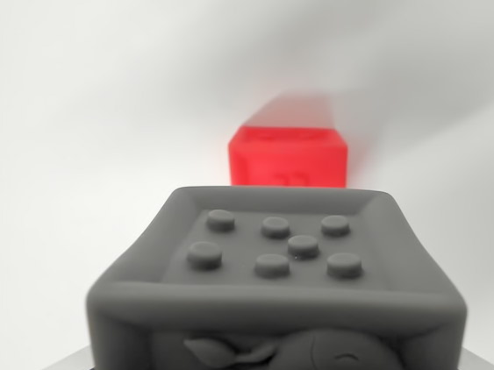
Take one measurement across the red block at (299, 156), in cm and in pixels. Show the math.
Actual size ≈ 5.3 cm
Endpoints: (229, 155), (346, 158)
Size in the image = √((346 - 229)² + (158 - 155)²) = 117 px
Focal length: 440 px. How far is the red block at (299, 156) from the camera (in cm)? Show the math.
Depth = focal length × actual size / size in the image = 440 × 5.3 / 117 = 19.9 cm
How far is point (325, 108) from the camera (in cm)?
24.6
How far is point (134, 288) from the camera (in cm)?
7.0
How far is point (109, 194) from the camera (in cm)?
26.3
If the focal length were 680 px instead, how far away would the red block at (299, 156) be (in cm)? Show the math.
Depth = focal length × actual size / size in the image = 680 × 5.3 / 117 = 30.8 cm
